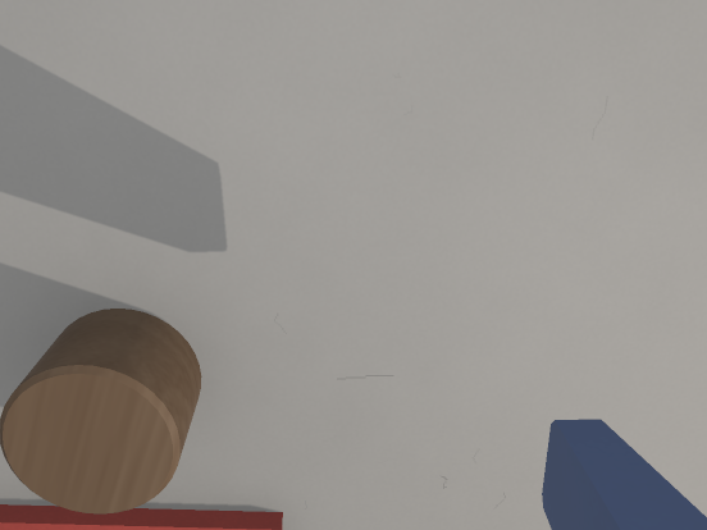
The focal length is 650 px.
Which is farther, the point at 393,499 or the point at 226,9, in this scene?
the point at 393,499

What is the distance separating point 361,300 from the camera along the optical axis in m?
0.122

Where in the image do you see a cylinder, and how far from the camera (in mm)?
(103, 412), 102 mm

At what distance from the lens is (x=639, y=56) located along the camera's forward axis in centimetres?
10.9

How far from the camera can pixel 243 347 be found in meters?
0.125

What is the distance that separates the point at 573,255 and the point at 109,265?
85 millimetres

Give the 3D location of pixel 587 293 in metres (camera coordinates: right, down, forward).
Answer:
(0.044, 0.005, 0.124)

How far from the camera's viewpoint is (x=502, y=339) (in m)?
0.127

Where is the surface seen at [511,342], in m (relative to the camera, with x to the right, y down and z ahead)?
(0.031, 0.015, 0.127)

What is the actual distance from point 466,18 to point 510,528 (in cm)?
10.6

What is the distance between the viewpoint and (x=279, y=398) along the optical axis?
12.9 centimetres

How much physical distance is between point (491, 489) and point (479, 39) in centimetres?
9.2

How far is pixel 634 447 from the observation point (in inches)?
5.42

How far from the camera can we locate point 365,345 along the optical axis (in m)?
0.126

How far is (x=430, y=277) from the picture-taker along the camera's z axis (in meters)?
0.121

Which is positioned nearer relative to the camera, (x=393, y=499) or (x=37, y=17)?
(x=37, y=17)
